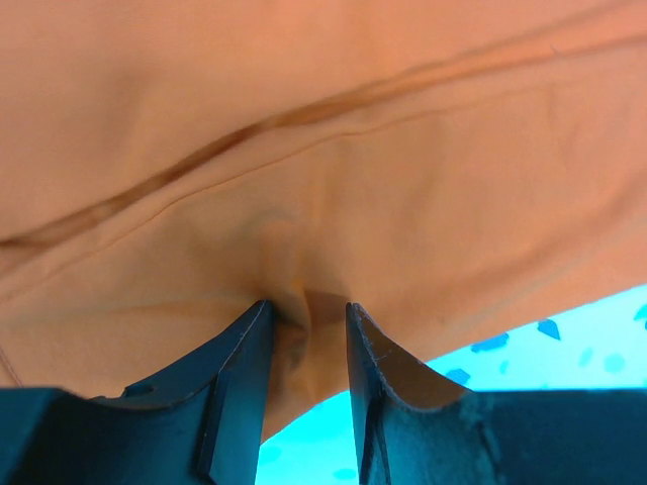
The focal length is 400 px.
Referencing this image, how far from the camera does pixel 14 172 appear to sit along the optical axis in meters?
0.118

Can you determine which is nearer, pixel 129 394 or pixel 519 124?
pixel 129 394

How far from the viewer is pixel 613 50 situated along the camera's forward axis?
145mm

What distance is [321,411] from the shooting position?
17.4cm

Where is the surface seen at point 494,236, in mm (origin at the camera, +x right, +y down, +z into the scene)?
(66, -4, 157)

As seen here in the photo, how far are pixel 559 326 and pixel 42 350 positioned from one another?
0.217m

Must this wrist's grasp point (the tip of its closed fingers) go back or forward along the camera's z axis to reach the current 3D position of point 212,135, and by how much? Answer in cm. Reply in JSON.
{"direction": "back", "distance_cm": 2.2}

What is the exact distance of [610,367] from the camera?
20.4cm

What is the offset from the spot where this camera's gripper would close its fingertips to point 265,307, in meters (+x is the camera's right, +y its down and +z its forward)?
(-0.014, -0.003, -0.013)

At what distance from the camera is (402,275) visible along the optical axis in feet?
0.506

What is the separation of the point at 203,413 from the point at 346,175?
95 millimetres

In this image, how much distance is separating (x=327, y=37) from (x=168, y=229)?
8.0 cm

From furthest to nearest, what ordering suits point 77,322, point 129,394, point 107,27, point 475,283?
point 475,283, point 77,322, point 107,27, point 129,394

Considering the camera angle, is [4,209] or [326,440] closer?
[4,209]

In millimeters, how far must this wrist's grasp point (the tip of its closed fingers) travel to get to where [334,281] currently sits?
15

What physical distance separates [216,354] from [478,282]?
0.112 m

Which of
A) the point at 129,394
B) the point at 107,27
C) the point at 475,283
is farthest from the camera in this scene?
the point at 475,283

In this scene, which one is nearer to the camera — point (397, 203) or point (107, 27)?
point (107, 27)

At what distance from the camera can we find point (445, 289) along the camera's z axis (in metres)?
0.160

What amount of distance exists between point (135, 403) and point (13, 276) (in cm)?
10.0

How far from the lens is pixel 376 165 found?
0.140 metres

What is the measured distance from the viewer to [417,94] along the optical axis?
0.446 feet

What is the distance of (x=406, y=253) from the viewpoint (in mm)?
152

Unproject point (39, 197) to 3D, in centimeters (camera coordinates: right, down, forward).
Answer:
(-9.1, -1.5, 12.2)

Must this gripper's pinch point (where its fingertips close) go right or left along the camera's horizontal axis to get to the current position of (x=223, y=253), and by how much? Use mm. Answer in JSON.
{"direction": "left", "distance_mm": 29}

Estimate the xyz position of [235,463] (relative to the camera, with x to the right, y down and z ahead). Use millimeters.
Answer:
(-21, 47, 85)

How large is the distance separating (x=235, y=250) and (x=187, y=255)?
1.6 cm
